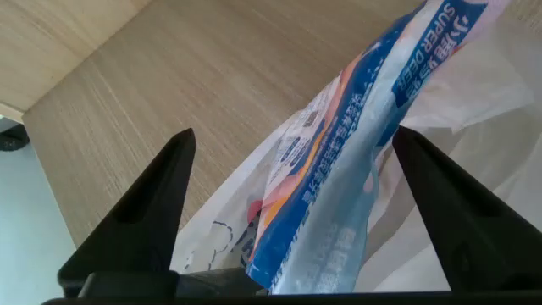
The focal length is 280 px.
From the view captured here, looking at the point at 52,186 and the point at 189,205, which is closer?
the point at 189,205

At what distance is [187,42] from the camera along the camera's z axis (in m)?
0.365

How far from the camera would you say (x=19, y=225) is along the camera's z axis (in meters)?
1.244

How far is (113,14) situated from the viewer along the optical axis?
388 millimetres

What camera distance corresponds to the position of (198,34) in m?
0.365

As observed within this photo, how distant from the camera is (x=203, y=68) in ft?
1.121

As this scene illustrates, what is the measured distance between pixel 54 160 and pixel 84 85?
11.2 cm

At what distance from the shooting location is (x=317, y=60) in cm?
30.5

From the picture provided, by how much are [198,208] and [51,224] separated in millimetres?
1324

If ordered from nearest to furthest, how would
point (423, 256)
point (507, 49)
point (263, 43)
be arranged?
point (423, 256)
point (507, 49)
point (263, 43)

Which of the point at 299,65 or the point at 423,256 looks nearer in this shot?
the point at 423,256

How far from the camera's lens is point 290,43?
0.323 metres

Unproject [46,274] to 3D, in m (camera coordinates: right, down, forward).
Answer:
(-0.923, 0.509, 1.126)

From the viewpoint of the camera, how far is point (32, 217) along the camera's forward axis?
124.7 cm

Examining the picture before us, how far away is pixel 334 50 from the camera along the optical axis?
30.4 centimetres

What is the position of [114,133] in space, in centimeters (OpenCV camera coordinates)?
(-19.2, -2.2, 33.9)

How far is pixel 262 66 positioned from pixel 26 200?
60.35 inches

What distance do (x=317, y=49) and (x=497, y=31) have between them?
0.555ft

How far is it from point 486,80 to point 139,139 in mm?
358

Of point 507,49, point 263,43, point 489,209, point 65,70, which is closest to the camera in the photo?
point 489,209

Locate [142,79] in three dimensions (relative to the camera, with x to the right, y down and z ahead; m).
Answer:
(-0.167, -0.094, 0.360)

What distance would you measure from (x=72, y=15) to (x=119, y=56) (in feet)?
0.230

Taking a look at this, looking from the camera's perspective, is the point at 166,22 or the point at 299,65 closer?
the point at 299,65
